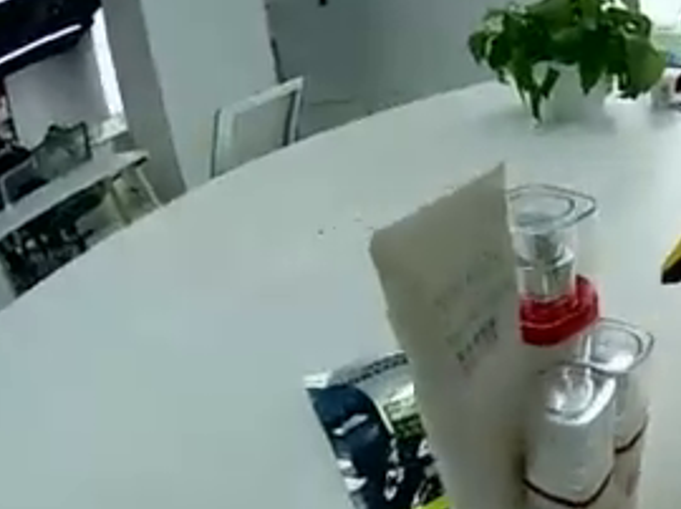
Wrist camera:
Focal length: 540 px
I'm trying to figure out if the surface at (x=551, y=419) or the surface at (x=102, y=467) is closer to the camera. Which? Going with the surface at (x=551, y=419).
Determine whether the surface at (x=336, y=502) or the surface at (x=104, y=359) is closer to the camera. Going with the surface at (x=336, y=502).
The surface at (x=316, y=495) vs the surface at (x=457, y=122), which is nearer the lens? The surface at (x=316, y=495) is closer.
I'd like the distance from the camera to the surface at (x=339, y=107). 349.3 cm from the camera.
